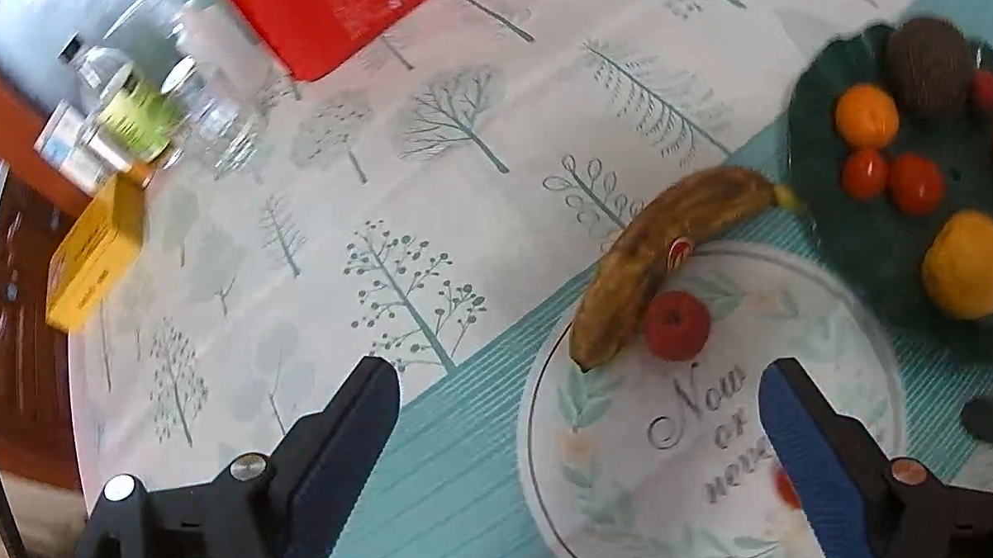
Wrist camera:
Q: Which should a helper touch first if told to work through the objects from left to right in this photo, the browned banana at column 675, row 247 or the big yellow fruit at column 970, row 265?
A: The browned banana
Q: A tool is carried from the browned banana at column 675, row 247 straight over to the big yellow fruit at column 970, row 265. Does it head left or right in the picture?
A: Right
